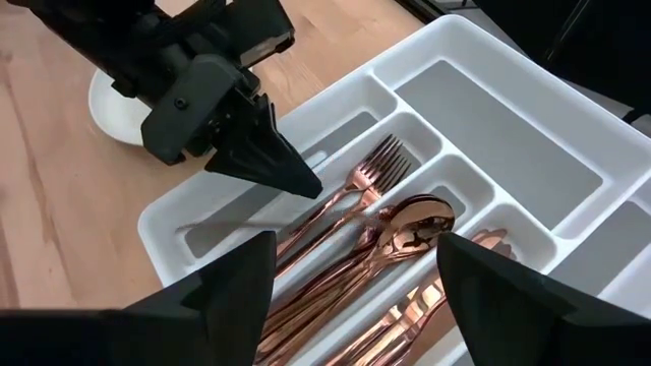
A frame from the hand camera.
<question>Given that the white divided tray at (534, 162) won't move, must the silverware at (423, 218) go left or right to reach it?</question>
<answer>Right.</answer>
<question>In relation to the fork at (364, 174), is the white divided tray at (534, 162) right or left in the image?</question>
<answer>Right.</answer>
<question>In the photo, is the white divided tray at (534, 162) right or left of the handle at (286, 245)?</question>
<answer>Right.</answer>
